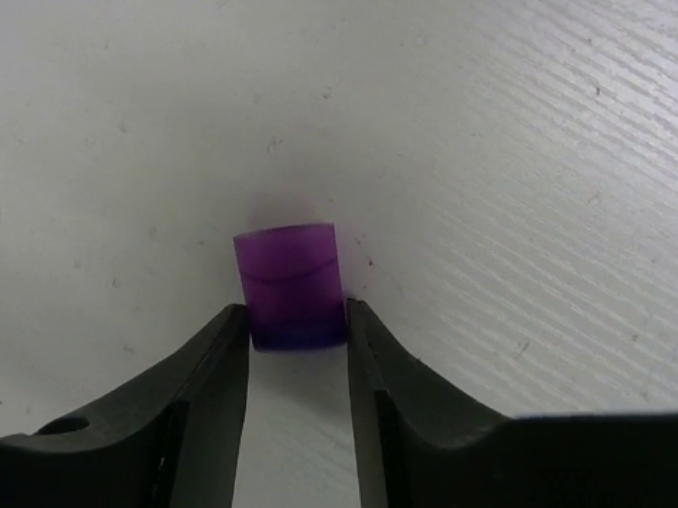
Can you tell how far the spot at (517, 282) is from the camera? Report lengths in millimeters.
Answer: 144 millimeters
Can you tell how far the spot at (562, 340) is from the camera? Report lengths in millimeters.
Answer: 144 millimeters
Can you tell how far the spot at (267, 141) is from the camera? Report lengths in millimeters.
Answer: 150 millimeters
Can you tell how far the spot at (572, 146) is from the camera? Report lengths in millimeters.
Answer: 137 millimeters
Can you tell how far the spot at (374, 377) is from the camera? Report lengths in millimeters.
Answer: 95 millimeters
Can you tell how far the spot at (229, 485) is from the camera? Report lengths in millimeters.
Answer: 112 millimeters
